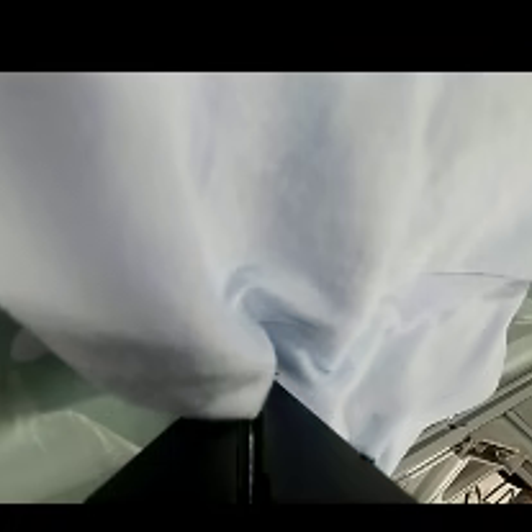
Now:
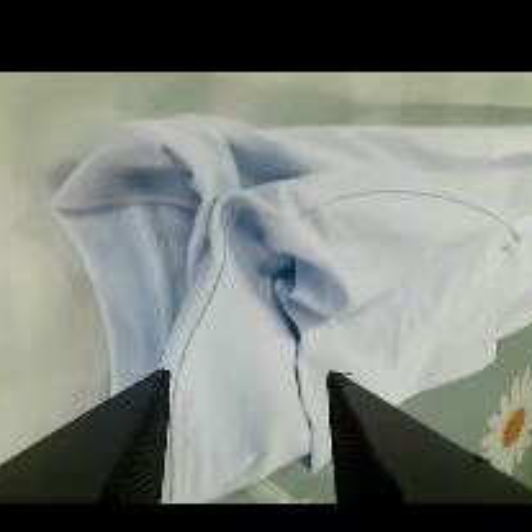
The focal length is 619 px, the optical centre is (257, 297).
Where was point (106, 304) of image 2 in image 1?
out of view
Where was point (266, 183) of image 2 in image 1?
out of view
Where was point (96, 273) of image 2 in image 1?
out of view
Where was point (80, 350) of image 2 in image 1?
out of view
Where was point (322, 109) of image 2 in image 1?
out of view
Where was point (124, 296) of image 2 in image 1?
out of view
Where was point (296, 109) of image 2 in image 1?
out of view
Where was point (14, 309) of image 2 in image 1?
out of view
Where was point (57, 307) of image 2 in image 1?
out of view
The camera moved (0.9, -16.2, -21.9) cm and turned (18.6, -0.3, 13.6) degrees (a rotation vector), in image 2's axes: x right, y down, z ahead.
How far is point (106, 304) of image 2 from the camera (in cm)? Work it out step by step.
Match in image 1: out of view, so can't triangulate
Depth: about 22.7 cm
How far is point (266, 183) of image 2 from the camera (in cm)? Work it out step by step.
Match in image 1: out of view, so can't triangulate
Depth: about 26.1 cm
